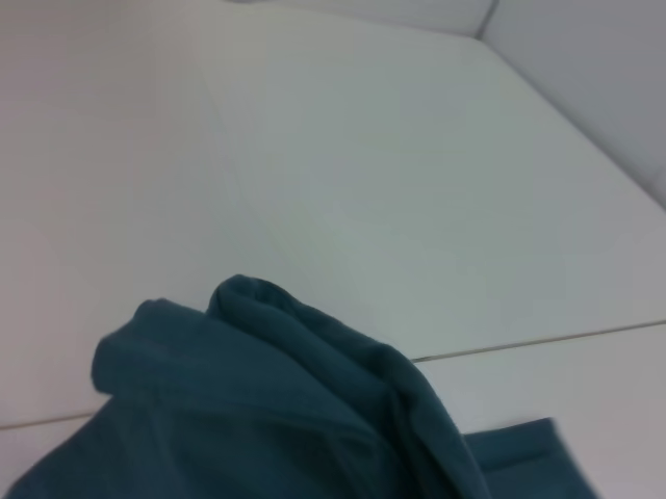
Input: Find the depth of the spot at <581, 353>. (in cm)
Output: 52.0
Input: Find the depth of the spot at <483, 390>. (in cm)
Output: 45.1
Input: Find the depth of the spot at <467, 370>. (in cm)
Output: 46.0
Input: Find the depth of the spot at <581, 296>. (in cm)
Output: 58.2
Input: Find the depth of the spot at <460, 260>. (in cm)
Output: 56.3
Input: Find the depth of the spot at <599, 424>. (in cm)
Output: 46.6
